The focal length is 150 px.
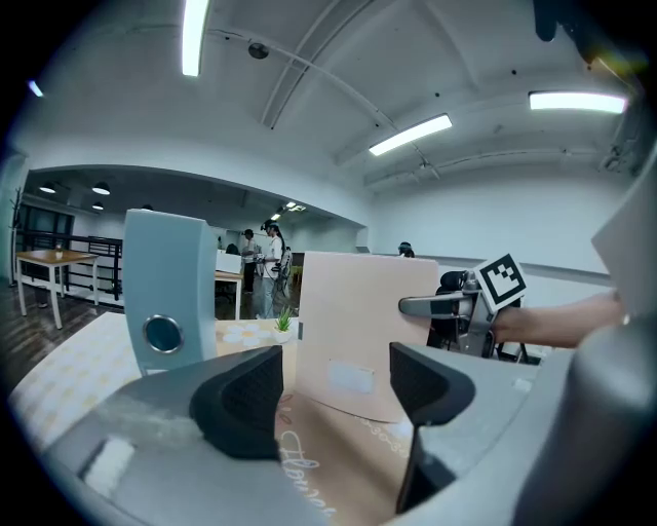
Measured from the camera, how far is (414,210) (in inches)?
110.75

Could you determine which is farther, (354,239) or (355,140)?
(354,239)

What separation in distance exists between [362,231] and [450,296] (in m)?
3.70

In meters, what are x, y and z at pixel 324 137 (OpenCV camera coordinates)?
(-0.171, -2.469, 2.416)

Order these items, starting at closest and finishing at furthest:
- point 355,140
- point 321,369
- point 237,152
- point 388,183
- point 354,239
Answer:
point 321,369 → point 237,152 → point 355,140 → point 388,183 → point 354,239

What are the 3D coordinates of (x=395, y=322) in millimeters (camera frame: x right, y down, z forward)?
(100, 88, 234)

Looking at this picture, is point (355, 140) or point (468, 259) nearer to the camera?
point (468, 259)

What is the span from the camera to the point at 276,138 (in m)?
2.21

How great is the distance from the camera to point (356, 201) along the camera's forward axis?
3376 millimetres

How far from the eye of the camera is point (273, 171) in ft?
7.56

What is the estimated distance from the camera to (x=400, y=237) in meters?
3.03

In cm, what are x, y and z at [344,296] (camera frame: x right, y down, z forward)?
(1.8, 4.9, 26.4)

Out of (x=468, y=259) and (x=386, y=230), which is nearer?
(x=468, y=259)

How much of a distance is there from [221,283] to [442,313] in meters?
3.65

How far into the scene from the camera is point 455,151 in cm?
179.1

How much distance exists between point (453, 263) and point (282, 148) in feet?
11.79

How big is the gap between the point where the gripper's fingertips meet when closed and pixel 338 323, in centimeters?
16.3

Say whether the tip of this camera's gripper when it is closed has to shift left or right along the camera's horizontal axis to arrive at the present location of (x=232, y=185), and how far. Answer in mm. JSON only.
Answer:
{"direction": "left", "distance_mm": 1657}

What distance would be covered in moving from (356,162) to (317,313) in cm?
354.2

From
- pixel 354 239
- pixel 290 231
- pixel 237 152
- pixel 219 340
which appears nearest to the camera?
pixel 219 340

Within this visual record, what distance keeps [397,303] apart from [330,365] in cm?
17.2

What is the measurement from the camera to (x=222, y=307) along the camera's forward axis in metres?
2.43

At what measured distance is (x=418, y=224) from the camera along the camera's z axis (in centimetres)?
273.6

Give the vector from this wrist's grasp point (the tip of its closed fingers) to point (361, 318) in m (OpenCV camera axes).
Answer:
(0.039, 0.033, 0.143)

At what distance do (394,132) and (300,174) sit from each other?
1.77 meters

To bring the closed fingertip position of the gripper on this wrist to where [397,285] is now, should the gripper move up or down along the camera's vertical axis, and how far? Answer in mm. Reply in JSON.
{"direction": "up", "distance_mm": 26}

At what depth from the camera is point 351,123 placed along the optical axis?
201.9cm
